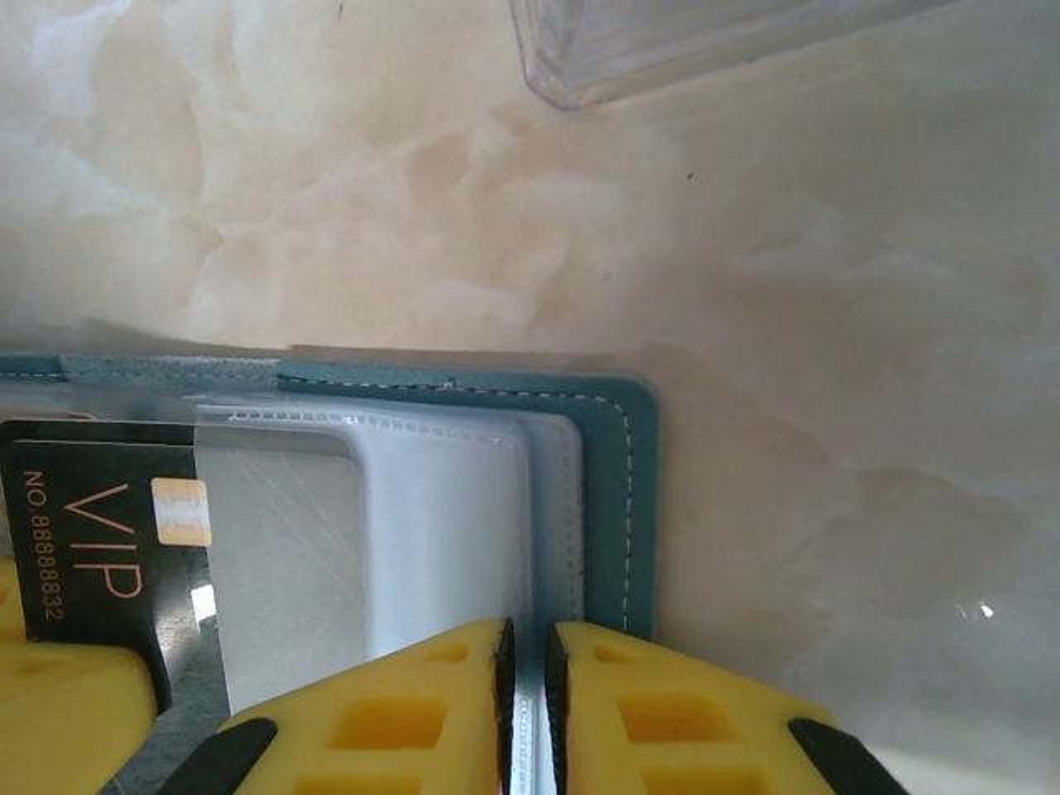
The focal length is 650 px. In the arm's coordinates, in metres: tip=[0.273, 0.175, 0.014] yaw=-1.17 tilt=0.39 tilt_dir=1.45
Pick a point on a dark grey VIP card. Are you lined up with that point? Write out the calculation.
Dark grey VIP card: at (101, 580)
Spot straight below the gripper: (534, 650)
Error right in the picture ≈ -0.067 m
Error up in the picture ≈ 0.007 m
Picture right, in the arm's axes = (cos(yaw), sin(yaw)) = (cos(-1.17), sin(-1.17)) = (0.390, -0.921)
Picture up, in the arm's axes = (-sin(yaw), cos(yaw)) = (0.921, 0.390)
Move = error right × picture right + error up × picture up = -0.067 × (0.390, -0.921) + 0.007 × (0.921, 0.390) = (-0.020, 0.064) m
Target = tip + move = (0.273, 0.175) + (-0.020, 0.064) = (0.253, 0.239) m
Length of the move = √((-0.020)² + 0.064²) = 0.067 m
Lined up (within 0.02 m)? 0.067 ≥ 0.02, so no
